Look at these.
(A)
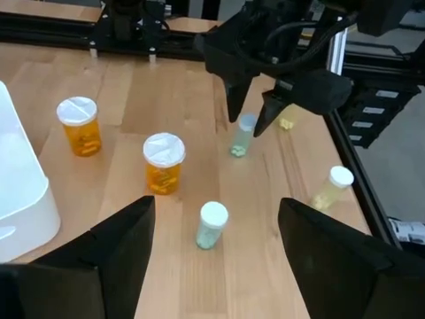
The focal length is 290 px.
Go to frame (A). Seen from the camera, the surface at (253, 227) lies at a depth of 34.3 cm.
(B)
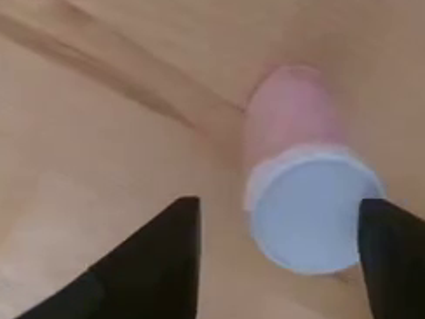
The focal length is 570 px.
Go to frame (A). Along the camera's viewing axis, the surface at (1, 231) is 22.7 cm out.
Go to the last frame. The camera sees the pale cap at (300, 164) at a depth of 10.7 cm.
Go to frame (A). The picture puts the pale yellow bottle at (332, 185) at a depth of 34.0 cm.
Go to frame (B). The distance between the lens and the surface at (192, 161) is 17.4 cm.
